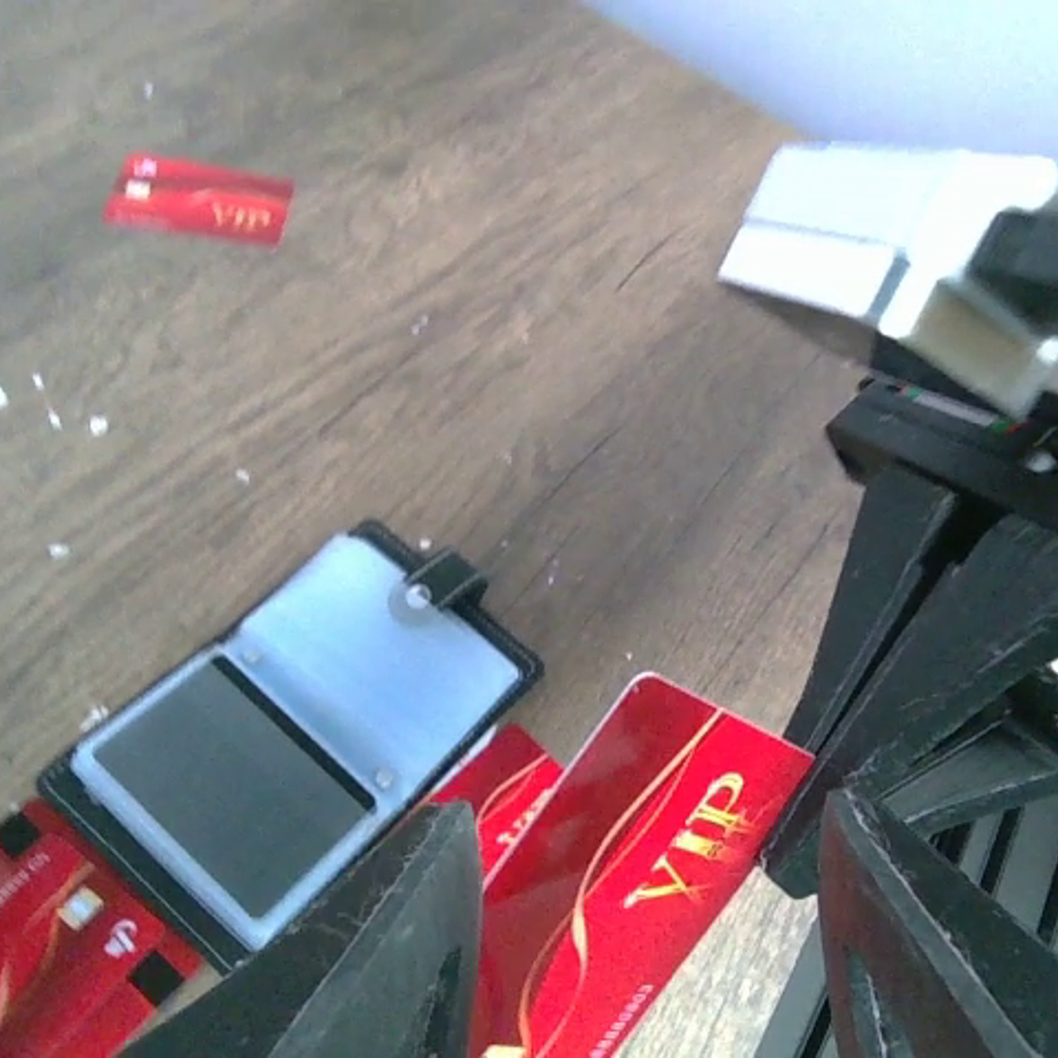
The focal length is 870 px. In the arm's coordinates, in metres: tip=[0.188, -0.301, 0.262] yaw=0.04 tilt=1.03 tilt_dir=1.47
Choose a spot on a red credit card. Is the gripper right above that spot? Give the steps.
Red credit card: pixel (649, 849)
Spot straight below the gripper: (575, 930)
Error right in the image ≈ 0.012 m
Error up in the image ≈ 0.013 m
Image right, in the arm's axes = (cos(yaw), sin(yaw)) = (cos(0.04), sin(0.04)) = (0.999, 0.040)
Image up, in the arm's axes = (-sin(yaw), cos(yaw)) = (-0.040, 0.999)
Move = error right × image right + error up × image up = 0.012 × (0.999, 0.040) + 0.013 × (-0.040, 0.999) = (0.011, 0.013) m
Target = tip + move = (0.188, -0.301) + (0.011, 0.013) = (0.199, -0.288) m
Length of the move = √(0.011² + 0.013²) = 0.017 m
Lined up (within 0.02 m)? 0.017 < 0.02, so yes
